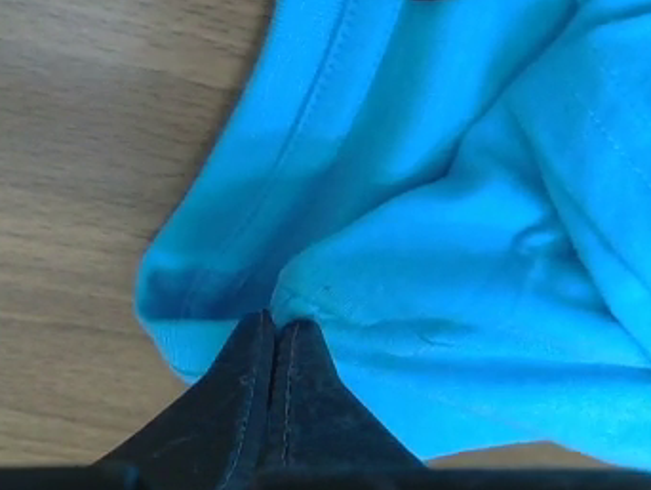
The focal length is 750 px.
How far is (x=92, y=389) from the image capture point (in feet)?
0.61

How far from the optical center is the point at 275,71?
0.464 ft

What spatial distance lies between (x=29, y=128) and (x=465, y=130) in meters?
0.09

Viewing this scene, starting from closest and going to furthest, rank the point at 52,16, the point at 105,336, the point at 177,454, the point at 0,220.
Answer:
the point at 177,454 < the point at 52,16 < the point at 0,220 < the point at 105,336

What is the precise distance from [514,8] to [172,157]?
0.239 feet

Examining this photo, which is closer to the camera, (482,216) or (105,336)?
(482,216)

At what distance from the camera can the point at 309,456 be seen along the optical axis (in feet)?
0.26

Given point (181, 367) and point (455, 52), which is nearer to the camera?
point (455, 52)

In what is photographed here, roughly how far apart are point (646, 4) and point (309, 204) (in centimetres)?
7.4

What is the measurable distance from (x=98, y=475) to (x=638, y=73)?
133 millimetres

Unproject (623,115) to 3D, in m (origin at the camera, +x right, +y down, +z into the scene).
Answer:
(0.057, -0.025, 0.142)

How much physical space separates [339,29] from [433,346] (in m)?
0.07

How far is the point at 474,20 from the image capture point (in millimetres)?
138

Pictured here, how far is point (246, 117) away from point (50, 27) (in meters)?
0.04

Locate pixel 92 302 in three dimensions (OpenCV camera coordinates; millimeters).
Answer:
(-54, 13, 171)

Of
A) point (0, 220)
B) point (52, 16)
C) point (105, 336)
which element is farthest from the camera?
point (105, 336)

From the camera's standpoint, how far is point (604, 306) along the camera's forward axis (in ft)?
0.55

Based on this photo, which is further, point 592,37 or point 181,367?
point 181,367

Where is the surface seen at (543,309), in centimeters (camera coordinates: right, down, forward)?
(4.8, 1.4, 16.3)

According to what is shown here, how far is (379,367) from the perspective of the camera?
0.17 m

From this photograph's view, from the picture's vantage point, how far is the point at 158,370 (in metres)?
0.18

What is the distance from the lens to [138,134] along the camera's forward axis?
14.9 centimetres

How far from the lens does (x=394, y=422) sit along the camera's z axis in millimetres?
179
